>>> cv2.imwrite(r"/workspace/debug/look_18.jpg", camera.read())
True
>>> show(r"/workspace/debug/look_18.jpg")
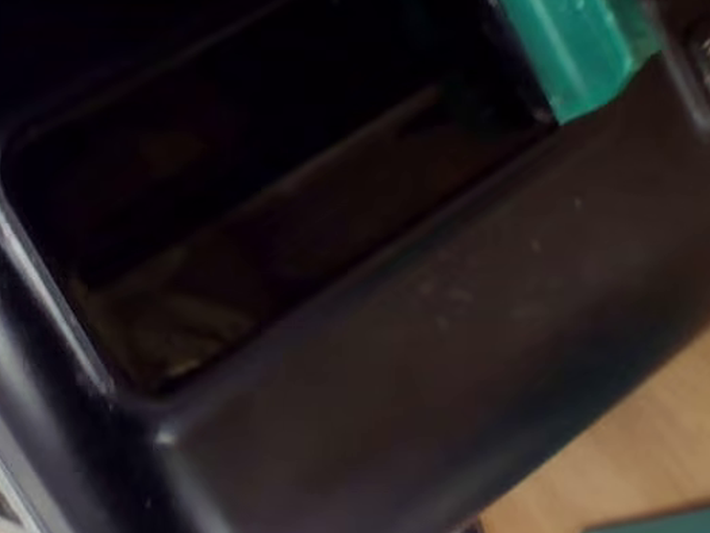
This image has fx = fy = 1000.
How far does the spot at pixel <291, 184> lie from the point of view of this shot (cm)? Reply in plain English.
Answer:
The camera depth at the spot at pixel <291, 184> is 22.3 cm.
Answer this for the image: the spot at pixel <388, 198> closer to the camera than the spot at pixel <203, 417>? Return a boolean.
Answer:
False
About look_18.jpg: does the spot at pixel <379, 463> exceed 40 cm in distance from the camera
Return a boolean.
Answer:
False
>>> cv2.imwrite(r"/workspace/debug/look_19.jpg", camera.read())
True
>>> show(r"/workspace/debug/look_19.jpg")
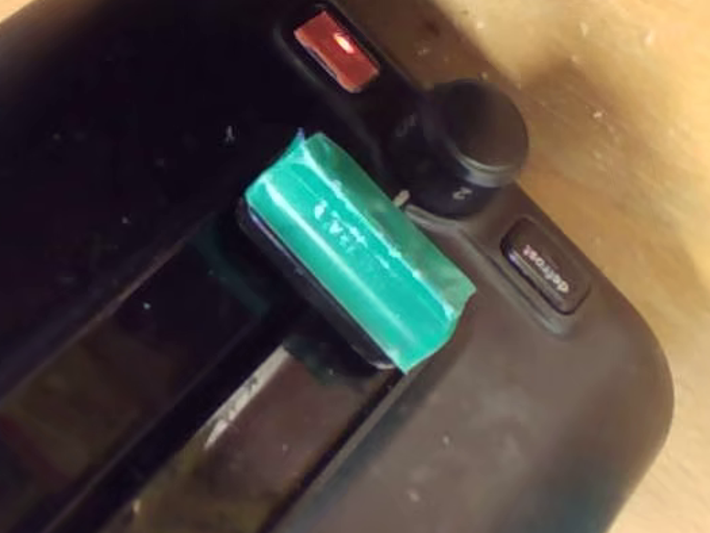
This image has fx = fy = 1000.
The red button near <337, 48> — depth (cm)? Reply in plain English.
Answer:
From where the picture was taken, the red button near <337, 48> is about 26.8 cm away.
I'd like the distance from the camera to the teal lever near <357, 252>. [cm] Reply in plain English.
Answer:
The range from the camera to the teal lever near <357, 252> is 22.2 cm.
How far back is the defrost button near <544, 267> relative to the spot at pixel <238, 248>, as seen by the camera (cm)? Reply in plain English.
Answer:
Behind the spot at pixel <238, 248>, at a greater camera distance, sits the defrost button near <544, 267>, by 3.9 cm.
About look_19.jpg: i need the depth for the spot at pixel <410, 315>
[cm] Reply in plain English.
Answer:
Looking through the camera, the spot at pixel <410, 315> is about 22.4 cm away.
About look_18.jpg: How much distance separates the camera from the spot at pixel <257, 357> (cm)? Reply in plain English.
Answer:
The distance between the lens and the spot at pixel <257, 357> is 21.0 cm.
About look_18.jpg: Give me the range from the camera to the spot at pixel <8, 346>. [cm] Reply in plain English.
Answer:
In camera coordinates, the spot at pixel <8, 346> has a depth of 19.5 cm.
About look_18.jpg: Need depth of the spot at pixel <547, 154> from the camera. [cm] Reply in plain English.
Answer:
The spot at pixel <547, 154> is at a depth of 25.6 cm.
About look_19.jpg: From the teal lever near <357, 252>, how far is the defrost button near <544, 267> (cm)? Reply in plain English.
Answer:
From the teal lever near <357, 252> to the defrost button near <544, 267> it is 6.8 cm.
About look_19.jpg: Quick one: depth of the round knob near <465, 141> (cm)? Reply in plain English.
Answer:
The round knob near <465, 141> lies at roughly 25.5 cm from the camera.
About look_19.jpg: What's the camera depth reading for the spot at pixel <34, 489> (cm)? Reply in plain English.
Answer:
Seen from the camera, the spot at pixel <34, 489> lies at a depth of 18.7 cm.
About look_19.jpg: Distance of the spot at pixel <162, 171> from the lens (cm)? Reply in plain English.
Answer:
Measured from the camera, the spot at pixel <162, 171> is 23.1 cm away.
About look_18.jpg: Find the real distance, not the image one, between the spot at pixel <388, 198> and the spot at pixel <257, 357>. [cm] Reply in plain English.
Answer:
The segment joining the spot at pixel <388, 198> and the spot at pixel <257, 357> has a length of 5.0 cm.
